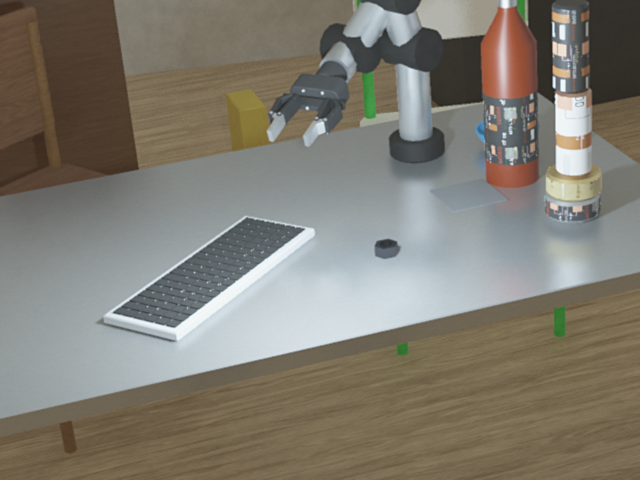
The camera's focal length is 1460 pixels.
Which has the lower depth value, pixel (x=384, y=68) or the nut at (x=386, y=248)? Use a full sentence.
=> The nearer to the camera, of pixel (x=384, y=68) and the nut at (x=386, y=248), is the nut at (x=386, y=248).
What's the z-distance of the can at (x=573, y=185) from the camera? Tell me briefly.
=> The can at (x=573, y=185) is at a depth of 221 centimeters.
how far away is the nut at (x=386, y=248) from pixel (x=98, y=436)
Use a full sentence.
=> The 3D distance between pixel (x=98, y=436) and the nut at (x=386, y=248) comes to 131 centimeters.
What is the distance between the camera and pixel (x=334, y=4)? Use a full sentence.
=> From where the picture was taken, pixel (x=334, y=4) is about 547 centimeters away.
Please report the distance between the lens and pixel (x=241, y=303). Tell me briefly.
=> The picture puts pixel (x=241, y=303) at a depth of 209 centimeters.
